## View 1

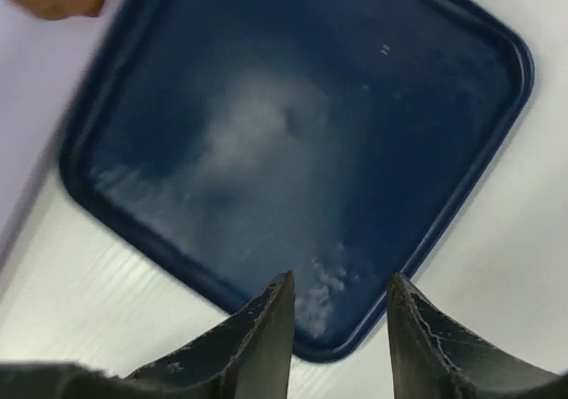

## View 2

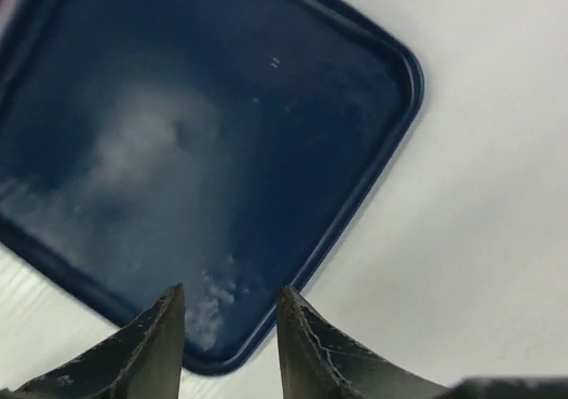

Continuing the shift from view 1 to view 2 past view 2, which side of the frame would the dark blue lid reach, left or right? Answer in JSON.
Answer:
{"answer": "left"}
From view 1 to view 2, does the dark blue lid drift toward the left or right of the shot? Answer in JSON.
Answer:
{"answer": "left"}
